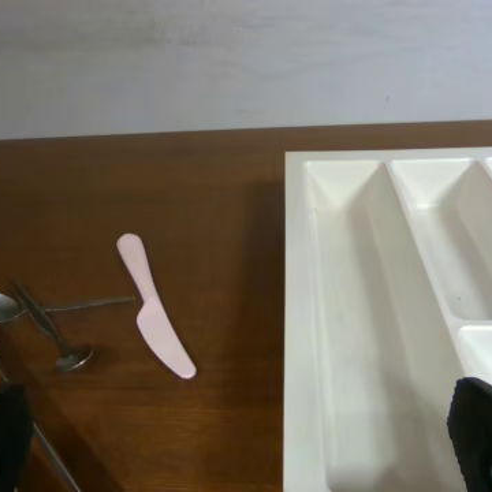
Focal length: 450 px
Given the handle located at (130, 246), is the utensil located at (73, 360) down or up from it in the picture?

down

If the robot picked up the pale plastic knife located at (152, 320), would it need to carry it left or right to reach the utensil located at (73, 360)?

left

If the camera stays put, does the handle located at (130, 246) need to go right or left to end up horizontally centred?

right

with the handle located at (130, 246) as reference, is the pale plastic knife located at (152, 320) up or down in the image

down

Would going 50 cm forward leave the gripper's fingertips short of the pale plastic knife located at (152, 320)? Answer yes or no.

no

